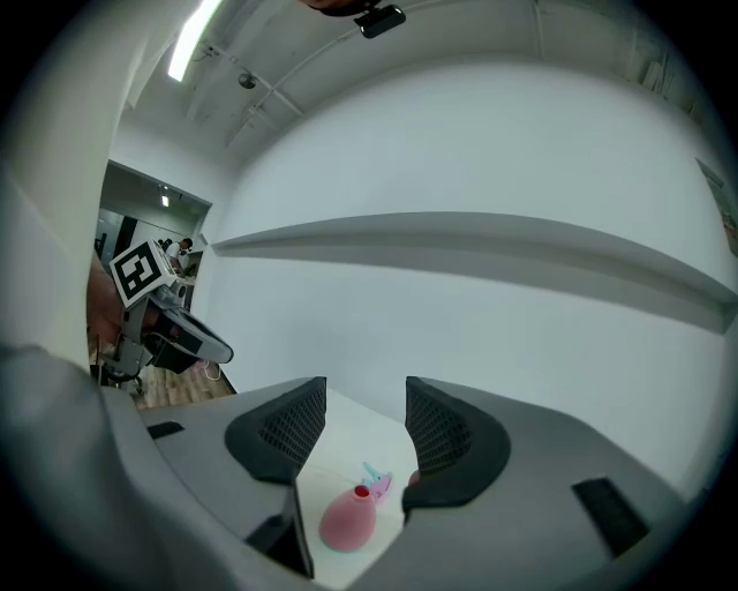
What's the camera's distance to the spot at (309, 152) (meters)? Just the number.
1.022
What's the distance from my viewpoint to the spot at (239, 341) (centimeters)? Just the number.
135.3
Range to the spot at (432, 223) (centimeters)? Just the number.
57.5
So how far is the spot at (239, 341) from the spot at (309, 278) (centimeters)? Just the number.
105.2
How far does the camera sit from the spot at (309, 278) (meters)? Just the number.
0.968
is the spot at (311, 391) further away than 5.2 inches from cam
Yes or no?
No.
